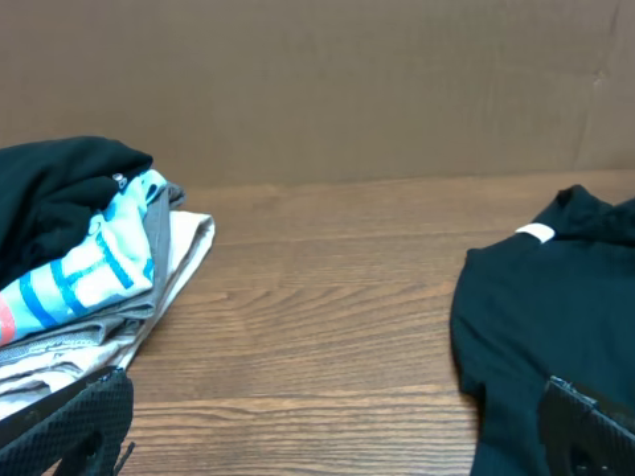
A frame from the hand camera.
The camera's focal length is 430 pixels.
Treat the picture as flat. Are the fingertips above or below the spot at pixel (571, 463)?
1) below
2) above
2
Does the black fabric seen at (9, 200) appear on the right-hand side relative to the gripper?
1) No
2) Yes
1
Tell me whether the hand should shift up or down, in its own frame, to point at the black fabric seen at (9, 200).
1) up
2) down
2
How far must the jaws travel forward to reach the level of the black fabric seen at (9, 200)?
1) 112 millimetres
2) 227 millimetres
2
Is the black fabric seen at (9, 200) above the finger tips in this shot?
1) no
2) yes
2
